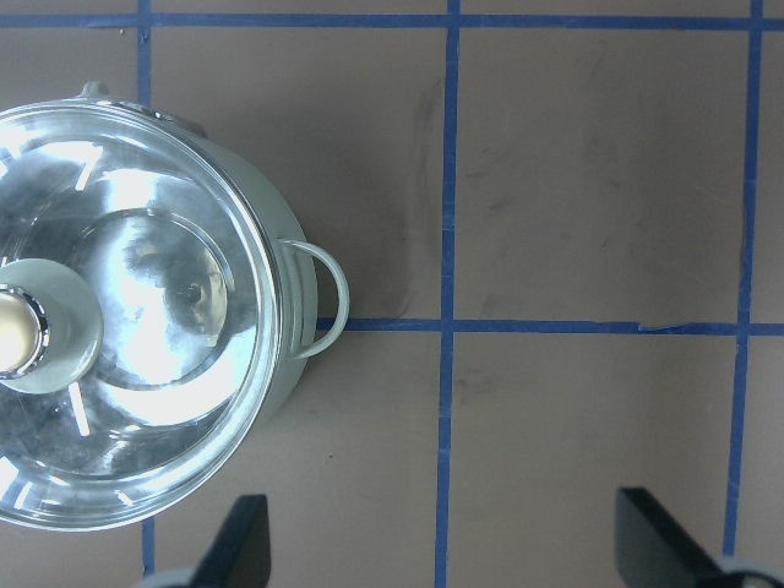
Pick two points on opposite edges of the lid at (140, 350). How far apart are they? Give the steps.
Real span ≈ 23.0 cm
Endpoints: (140, 108), (140, 517)
Apparent span = 517 - 108 = 409 px
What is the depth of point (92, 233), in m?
0.411
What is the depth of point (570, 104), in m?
0.440
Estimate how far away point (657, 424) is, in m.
0.457
